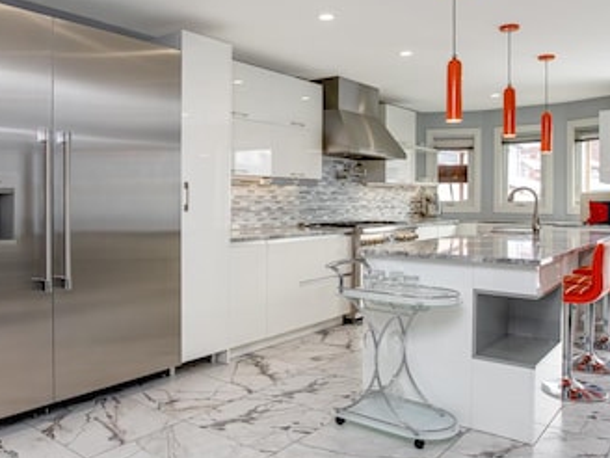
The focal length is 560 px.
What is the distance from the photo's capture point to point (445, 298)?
278 centimetres

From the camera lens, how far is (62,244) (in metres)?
2.93

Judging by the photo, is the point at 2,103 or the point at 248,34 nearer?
the point at 2,103

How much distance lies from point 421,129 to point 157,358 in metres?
5.74

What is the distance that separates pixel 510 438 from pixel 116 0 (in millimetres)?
3310

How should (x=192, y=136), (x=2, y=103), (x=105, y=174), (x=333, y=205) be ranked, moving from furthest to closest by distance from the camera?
(x=333, y=205), (x=192, y=136), (x=105, y=174), (x=2, y=103)

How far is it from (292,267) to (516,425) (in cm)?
221

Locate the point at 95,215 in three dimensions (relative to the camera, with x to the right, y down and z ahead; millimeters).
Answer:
(-1201, -82, 3111)

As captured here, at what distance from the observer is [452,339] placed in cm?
311

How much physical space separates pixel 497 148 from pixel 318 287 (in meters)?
3.90

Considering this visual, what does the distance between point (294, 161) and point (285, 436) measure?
2843 mm

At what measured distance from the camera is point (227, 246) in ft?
13.3

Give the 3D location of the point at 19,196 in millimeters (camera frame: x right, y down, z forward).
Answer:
(-1463, -167, 2743)

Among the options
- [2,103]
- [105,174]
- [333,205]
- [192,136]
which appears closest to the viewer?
[2,103]

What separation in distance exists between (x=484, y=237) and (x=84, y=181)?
299cm

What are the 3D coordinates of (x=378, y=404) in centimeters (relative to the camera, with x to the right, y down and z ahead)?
(39, 95, 319)

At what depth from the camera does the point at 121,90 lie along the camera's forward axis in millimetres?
3218

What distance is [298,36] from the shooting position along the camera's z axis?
4175mm

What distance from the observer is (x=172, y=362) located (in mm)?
3660

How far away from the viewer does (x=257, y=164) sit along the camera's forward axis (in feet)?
15.5

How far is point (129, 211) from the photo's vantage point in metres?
3.30

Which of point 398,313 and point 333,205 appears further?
point 333,205

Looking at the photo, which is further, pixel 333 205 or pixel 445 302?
pixel 333 205
